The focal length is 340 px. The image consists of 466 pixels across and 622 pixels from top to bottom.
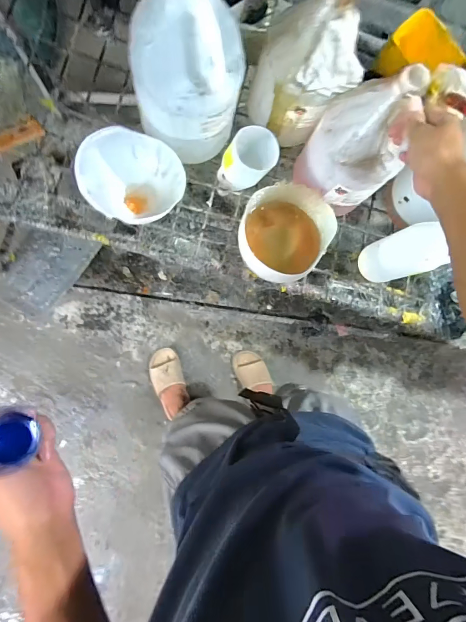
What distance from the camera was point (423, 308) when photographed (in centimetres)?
71.8

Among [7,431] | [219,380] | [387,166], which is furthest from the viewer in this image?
[219,380]

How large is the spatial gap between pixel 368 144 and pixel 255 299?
975mm

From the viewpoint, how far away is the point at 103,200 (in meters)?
0.575

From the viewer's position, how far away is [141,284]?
1426mm

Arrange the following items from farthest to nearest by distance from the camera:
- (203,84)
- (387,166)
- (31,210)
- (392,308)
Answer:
1. (392,308)
2. (31,210)
3. (387,166)
4. (203,84)

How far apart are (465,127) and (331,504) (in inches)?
23.32

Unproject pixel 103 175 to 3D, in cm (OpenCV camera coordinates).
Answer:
(-22.5, -23.6, 58.6)

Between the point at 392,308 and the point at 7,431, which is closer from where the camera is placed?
the point at 7,431

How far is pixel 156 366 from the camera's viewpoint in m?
1.341

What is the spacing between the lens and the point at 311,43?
1.604 feet

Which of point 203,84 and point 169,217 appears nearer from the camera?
point 203,84

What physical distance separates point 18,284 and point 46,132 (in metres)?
0.702

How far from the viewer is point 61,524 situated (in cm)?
32.0

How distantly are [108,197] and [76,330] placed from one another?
3.089 feet

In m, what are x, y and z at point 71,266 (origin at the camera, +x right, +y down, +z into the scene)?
(-0.550, -0.153, 1.151)

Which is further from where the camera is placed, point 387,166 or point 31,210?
point 31,210

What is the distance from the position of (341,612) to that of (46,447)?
291 mm

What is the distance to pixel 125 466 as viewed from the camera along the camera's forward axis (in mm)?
1349

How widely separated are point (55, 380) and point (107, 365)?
0.212 m

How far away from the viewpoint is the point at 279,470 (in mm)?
395

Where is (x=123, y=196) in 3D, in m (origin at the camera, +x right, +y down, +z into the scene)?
(-0.203, -0.213, 0.627)

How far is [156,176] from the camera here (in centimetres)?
64.2
